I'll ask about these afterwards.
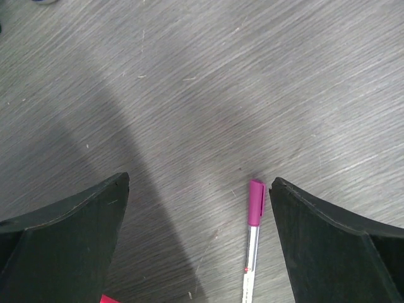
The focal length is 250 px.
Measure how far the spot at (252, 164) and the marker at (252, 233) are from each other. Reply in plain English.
About 6.5 centimetres apart.
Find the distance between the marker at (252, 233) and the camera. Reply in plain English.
Approximately 23.1 centimetres.
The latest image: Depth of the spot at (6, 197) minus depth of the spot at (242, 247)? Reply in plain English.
Something like 5.2 centimetres.
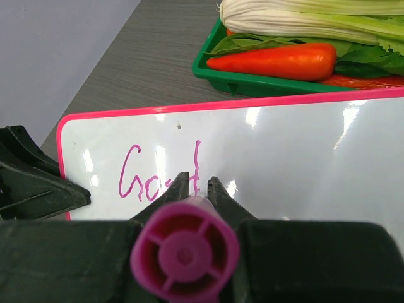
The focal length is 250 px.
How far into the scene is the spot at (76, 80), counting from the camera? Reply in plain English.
The spot at (76, 80) sits about 65.4 centimetres away.
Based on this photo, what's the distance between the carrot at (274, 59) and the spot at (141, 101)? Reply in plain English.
About 28.3 centimetres.
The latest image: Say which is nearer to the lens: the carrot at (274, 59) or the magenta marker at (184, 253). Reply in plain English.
The magenta marker is in front.
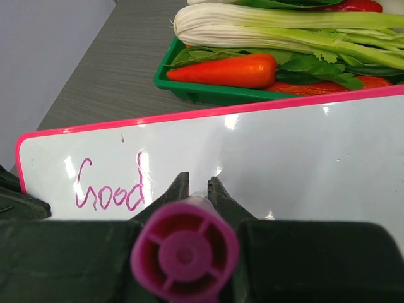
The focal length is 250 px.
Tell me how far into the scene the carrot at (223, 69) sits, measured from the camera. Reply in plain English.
It's 32.8 centimetres away.
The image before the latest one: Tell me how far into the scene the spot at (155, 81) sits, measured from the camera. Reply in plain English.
49.9 centimetres, roughly.
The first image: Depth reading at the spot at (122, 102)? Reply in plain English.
The depth is 24.6 centimetres.
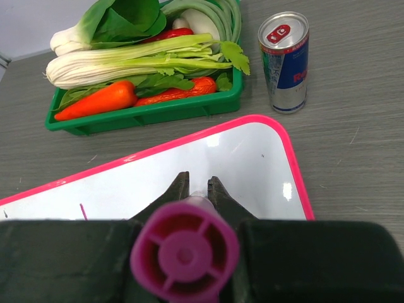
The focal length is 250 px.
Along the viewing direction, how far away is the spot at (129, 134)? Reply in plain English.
Its depth is about 45.6 centimetres.
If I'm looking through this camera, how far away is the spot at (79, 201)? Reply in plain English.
21.0 centimetres, roughly.
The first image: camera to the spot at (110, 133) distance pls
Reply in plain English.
About 25.4 centimetres.
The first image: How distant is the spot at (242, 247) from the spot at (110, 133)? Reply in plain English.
They're about 17.6 centimetres apart.
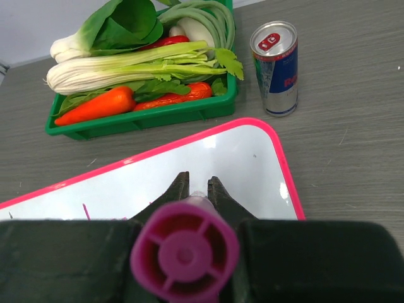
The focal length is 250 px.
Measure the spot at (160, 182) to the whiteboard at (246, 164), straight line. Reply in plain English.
Looks like 7.2 centimetres.
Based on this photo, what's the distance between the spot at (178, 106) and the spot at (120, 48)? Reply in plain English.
Straight line: 13.7 centimetres.
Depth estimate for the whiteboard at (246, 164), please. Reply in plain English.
The camera is 18.6 centimetres from the whiteboard at (246, 164).
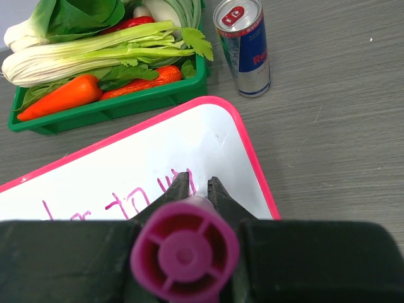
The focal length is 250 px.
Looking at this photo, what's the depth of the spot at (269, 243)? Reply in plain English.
The camera is 3.2 centimetres from the spot at (269, 243).
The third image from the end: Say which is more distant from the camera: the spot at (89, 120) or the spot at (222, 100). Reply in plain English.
I think the spot at (89, 120).
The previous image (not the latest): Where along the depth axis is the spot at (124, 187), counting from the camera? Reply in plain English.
Somewhere near 21.3 centimetres.
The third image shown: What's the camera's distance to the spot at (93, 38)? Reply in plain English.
Looks like 70.0 centimetres.
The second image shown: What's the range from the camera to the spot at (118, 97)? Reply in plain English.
Somewhere near 52.6 centimetres.
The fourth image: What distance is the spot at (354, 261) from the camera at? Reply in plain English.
Close to 3.1 centimetres.
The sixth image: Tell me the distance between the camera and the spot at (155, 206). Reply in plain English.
Around 9.5 centimetres.
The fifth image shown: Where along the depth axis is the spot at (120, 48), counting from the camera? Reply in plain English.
It's roughly 39.2 centimetres from the lens.
